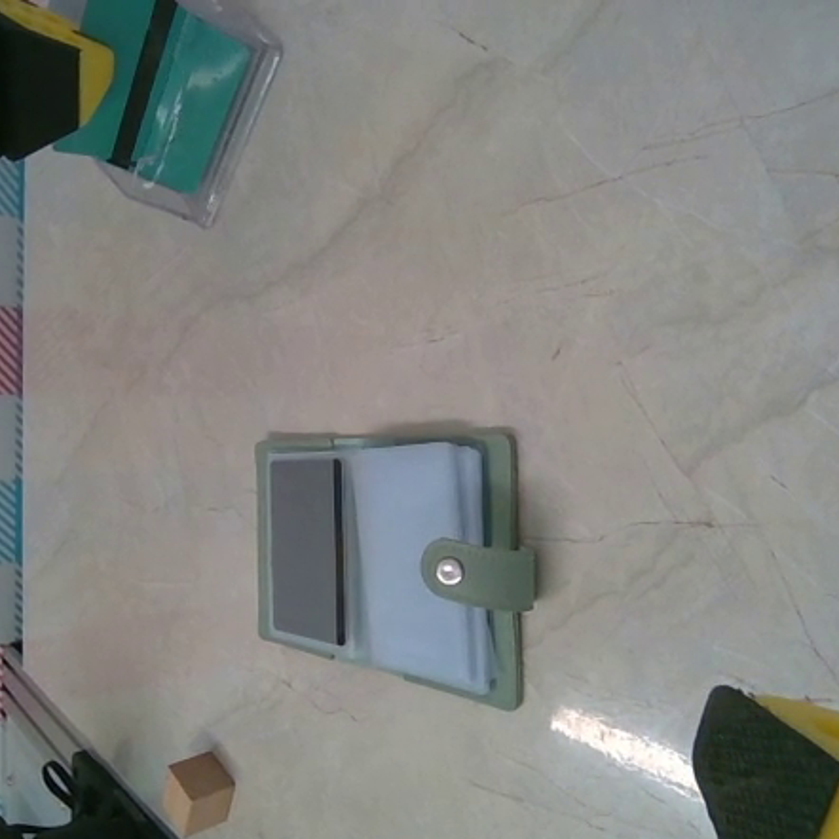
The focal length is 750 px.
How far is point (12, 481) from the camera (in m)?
0.761
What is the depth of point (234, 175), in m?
0.410
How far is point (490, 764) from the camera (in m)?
0.291
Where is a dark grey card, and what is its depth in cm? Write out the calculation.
Position in the image: (306, 484)
Endpoints: (304, 460), (308, 639)
Size in pixels = sqrt((308 - 304)**2 + (639 - 460)**2) = 179 px
Physical size ~ 8.6 cm
Depth = focal length * physical size / size in pixels = 750 * 8.6 / 179 = 36.0 cm
